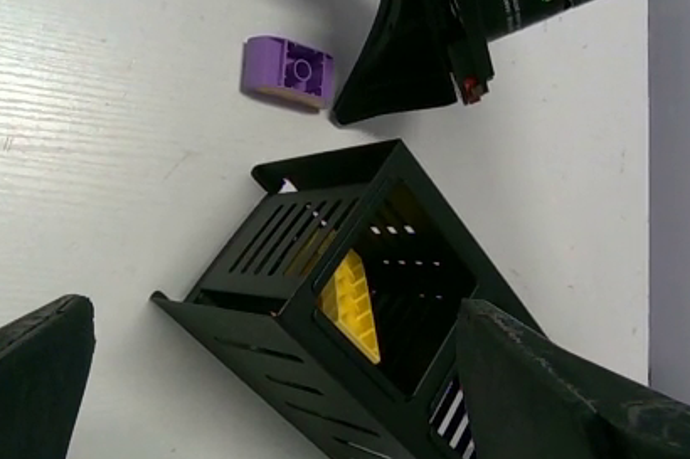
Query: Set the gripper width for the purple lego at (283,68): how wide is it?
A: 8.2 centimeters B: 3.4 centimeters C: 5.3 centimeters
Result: B
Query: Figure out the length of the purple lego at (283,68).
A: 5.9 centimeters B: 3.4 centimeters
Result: A
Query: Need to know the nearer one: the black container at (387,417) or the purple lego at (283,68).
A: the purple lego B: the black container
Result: B
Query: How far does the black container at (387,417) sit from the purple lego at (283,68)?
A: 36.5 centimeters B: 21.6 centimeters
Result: B
